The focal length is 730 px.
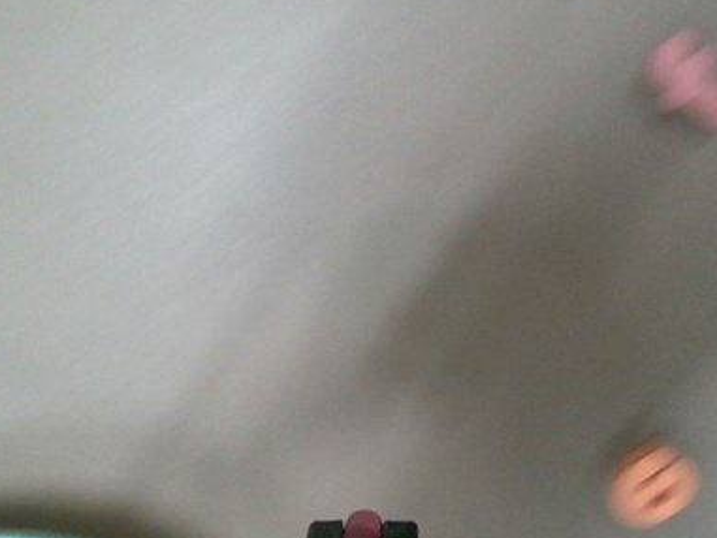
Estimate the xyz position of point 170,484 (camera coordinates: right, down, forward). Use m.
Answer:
(-0.063, 0.073, 0.248)

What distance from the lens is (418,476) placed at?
24.8 centimetres

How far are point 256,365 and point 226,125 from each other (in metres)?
0.077

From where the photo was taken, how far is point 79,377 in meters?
0.241

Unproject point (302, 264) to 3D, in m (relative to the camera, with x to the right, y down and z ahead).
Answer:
(-0.018, -0.001, 0.235)

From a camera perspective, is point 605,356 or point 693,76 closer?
point 693,76

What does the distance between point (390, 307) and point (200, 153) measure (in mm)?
76

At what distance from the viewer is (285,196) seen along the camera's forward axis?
231mm

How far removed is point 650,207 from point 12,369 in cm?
21.3

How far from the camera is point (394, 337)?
0.785 feet

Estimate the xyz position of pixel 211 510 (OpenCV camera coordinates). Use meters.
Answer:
(-0.050, 0.082, 0.249)

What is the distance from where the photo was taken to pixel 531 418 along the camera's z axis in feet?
0.802

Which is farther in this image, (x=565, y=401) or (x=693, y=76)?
(x=565, y=401)

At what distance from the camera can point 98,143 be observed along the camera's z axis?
228mm

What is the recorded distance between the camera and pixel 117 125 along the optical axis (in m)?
0.227

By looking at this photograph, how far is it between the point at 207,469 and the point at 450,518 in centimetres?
8.5

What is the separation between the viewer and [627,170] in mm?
229

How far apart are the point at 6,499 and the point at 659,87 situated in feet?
0.827

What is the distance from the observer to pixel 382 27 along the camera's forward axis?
0.725 ft

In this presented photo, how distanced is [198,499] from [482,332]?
11.2 cm
